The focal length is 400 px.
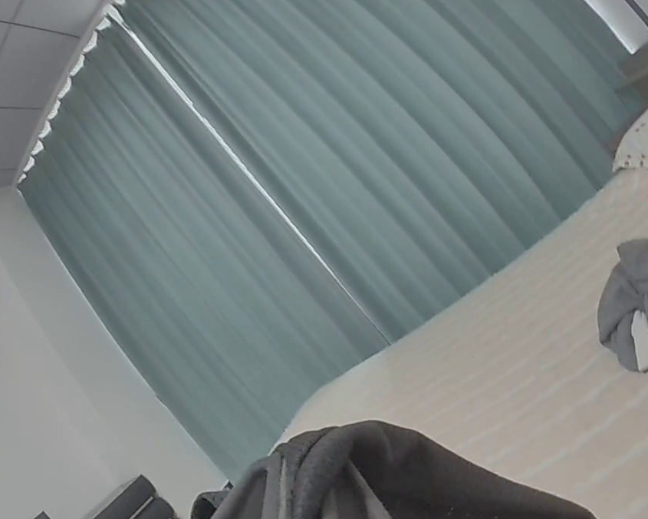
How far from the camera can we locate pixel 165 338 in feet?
7.998

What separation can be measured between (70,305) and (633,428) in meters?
3.016

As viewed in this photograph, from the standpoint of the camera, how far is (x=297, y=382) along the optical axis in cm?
218.9

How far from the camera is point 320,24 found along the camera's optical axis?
1.694 m

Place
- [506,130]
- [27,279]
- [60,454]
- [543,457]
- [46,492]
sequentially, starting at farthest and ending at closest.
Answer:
[27,279]
[60,454]
[46,492]
[506,130]
[543,457]

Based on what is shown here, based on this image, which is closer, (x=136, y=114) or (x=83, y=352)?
(x=136, y=114)

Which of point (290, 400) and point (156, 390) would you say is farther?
point (156, 390)

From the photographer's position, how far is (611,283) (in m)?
0.594

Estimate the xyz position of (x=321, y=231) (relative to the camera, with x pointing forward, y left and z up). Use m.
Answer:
(1.941, 0.010, 0.136)

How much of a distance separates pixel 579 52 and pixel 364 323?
158.2cm

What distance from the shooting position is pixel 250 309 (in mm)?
2174

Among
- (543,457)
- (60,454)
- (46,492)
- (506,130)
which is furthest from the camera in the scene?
(60,454)

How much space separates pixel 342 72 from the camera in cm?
172.3

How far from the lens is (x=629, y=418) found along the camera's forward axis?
17.24 inches

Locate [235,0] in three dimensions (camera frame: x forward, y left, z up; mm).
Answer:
(1777, 432, 1329)

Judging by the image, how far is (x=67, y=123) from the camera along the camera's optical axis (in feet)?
7.638

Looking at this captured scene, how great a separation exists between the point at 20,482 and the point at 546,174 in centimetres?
324.8

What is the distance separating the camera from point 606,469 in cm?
40.2

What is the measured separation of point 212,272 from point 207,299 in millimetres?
176

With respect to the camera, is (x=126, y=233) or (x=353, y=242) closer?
(x=353, y=242)

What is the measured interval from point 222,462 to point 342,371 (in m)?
1.246

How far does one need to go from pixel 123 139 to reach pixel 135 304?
3.540 feet

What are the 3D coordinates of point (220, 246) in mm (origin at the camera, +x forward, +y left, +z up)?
(2141, 570, 69)
